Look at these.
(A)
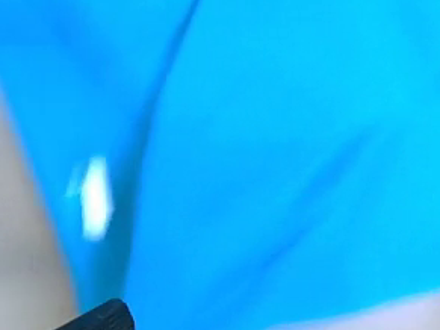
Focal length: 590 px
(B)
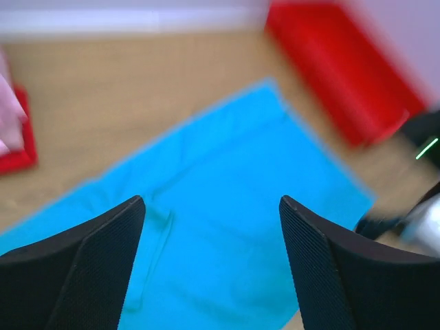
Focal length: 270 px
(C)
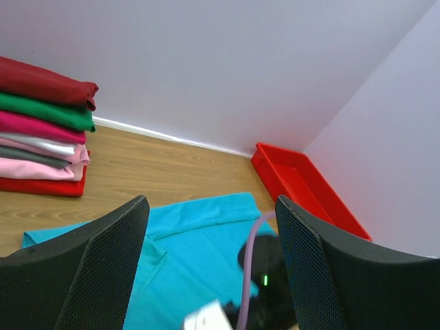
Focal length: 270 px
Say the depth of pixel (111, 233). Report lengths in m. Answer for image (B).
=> 0.106 m
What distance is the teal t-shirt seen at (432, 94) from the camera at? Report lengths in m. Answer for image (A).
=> 0.328 m
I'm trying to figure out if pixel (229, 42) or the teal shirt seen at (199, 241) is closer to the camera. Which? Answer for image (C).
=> the teal shirt seen at (199, 241)
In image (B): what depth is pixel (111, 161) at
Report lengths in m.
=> 0.429 m
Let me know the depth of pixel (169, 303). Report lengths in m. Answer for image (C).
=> 0.478 m
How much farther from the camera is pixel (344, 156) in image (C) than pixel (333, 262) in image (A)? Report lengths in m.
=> 0.696 m
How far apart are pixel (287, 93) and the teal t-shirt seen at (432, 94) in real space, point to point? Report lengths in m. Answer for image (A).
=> 0.087 m
